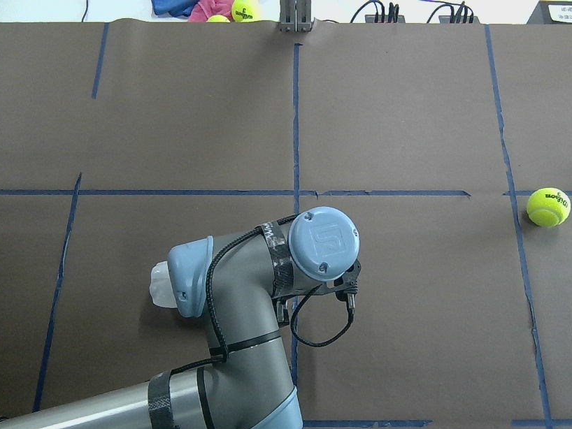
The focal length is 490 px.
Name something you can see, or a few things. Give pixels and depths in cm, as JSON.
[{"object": "clear tennis ball can", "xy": [160, 288], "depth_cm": 76.6}, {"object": "yellow tennis ball", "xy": [549, 207], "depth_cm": 82.5}, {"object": "yellow tennis ball on cloth", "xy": [242, 10], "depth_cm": 111.9}, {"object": "black cable plug", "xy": [463, 15], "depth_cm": 112.4}, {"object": "aluminium frame post", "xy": [295, 15], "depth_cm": 99.0}, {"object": "pink cloth", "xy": [203, 10], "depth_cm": 115.9}]
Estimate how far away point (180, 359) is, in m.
0.791
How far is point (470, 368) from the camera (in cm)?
79.0
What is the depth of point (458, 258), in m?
0.858
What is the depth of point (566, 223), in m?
0.873
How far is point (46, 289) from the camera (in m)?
0.826
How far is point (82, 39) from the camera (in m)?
1.021
